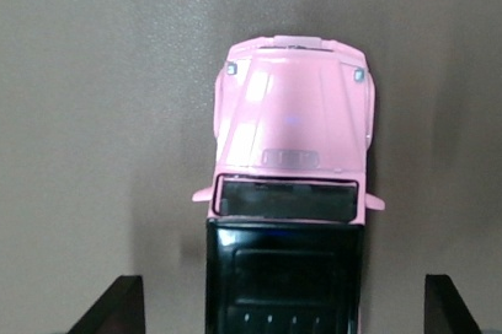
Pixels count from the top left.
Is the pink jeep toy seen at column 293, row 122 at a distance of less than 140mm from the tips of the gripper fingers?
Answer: yep
